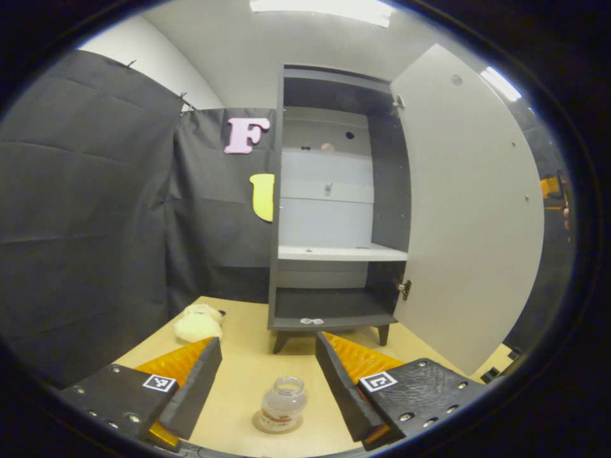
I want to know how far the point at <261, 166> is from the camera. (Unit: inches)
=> Approximately 40.9 in
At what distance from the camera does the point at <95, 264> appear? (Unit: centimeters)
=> Approximately 41.2 cm
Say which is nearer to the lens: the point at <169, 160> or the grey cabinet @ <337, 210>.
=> The grey cabinet @ <337, 210>
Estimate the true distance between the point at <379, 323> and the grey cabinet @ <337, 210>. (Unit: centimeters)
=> Approximately 43.0 cm
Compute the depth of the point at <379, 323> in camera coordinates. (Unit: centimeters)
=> Approximately 43.4 cm
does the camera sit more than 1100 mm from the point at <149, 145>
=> No
